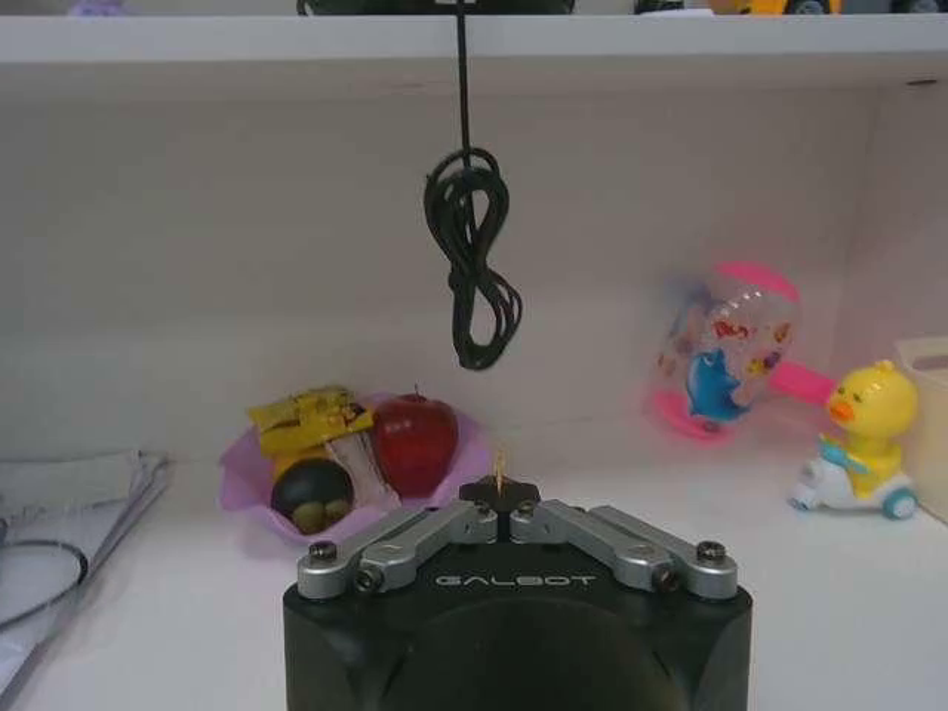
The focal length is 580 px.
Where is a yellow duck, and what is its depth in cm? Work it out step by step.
Pixel: (858, 439)
Edges: (853, 510), (868, 366)
Apparent size = √((868 - 853)² + (510 - 366)²) = 145 px
True size ≈ 11.4 cm
Distance from the camera = focal length × true size / apparent size = 580 × 11.4 / 145 = 45.6 cm
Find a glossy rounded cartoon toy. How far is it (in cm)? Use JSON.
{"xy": [729, 357], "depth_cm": 52.6}
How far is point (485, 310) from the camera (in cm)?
57.1
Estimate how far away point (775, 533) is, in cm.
44.1
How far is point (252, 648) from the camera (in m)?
0.358
